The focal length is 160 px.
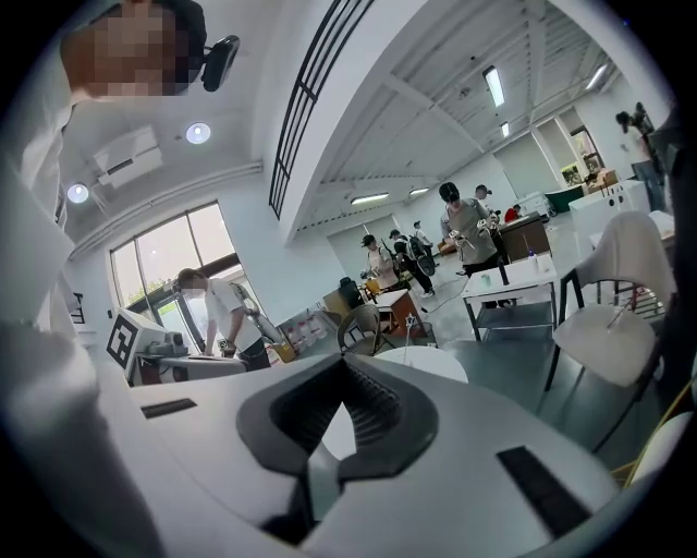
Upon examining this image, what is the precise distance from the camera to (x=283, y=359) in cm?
299.2

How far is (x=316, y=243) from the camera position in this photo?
4686mm

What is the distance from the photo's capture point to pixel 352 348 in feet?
5.169

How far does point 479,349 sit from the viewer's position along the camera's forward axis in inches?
42.90

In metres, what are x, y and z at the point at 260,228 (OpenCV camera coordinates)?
(-2.278, -1.234, 4.020)

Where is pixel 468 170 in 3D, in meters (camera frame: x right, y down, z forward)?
(3.964, -3.365, 4.062)

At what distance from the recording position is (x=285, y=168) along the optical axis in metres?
2.763

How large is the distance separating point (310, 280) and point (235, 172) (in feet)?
12.008

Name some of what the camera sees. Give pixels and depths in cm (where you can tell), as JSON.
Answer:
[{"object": "table", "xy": [427, 361], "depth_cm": 53.3}, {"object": "stick", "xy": [408, 341]}]

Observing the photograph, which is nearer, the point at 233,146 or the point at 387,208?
the point at 233,146

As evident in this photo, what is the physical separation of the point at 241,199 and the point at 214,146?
1.590m

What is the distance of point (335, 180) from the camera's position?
2873mm

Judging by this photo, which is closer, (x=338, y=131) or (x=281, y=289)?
(x=338, y=131)

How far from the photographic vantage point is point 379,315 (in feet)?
4.513

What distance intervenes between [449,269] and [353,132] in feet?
13.122

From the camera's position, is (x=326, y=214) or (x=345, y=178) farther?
(x=326, y=214)

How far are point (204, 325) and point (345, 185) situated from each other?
181.48 inches

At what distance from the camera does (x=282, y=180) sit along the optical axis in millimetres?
3073
